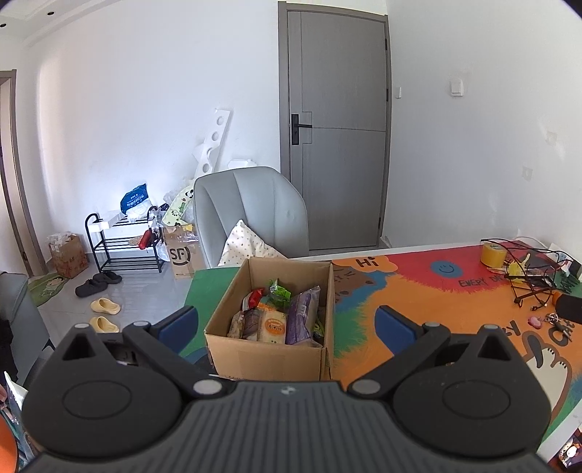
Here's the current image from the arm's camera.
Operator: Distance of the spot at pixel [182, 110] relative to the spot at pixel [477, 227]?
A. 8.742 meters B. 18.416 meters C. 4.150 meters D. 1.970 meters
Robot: D.
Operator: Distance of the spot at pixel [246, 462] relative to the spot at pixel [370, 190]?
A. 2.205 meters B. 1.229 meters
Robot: A.
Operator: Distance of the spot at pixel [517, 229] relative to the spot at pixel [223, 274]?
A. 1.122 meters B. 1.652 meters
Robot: A.
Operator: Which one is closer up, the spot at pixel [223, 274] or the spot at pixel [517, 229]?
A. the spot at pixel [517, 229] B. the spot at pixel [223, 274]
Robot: B.
